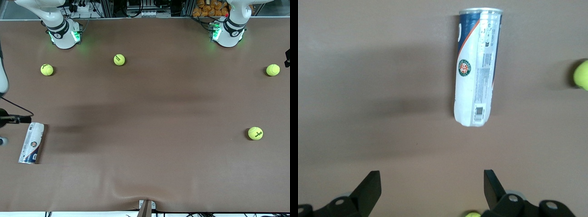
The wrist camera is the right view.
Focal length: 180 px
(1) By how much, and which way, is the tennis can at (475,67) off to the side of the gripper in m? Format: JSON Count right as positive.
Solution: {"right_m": 0.066}
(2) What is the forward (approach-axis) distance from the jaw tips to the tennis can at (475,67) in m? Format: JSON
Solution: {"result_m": 0.149}
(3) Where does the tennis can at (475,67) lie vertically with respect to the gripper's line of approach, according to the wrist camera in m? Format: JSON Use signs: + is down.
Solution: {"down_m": -0.114}
